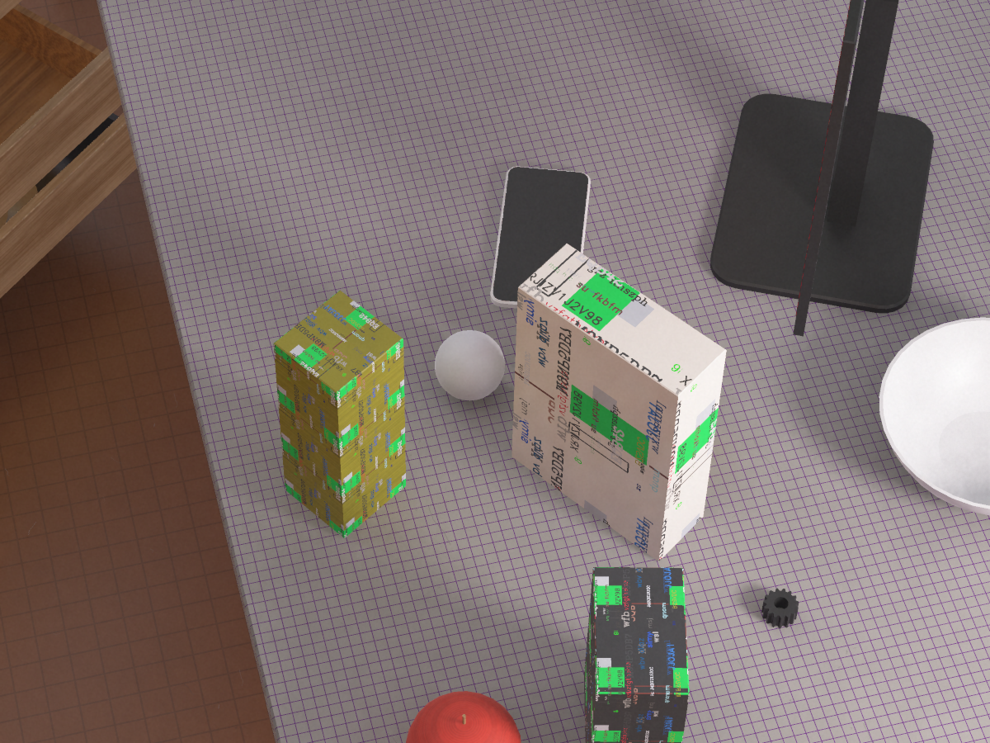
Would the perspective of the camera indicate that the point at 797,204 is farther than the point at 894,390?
Yes

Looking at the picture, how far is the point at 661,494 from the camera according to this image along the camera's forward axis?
2.05 meters

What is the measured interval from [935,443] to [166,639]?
36.75 inches

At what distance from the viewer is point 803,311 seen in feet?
6.73

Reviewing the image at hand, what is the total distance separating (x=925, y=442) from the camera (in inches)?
86.17

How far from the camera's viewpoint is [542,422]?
6.921 ft

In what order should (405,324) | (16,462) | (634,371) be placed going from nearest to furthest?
(634,371) < (405,324) < (16,462)

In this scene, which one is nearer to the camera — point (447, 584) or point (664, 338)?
point (664, 338)

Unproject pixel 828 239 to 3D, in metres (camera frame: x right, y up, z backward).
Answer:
(0.283, 0.112, -2.308)

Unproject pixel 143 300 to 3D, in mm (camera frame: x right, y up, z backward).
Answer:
(-393, 79, -3042)

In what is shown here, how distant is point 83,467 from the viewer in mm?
2906

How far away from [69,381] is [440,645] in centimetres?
101.2

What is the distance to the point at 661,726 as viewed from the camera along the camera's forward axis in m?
1.91

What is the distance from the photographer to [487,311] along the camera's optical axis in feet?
7.44

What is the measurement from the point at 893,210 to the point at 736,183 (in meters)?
0.14

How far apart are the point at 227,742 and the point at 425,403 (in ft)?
2.10

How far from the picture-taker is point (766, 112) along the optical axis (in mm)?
2394
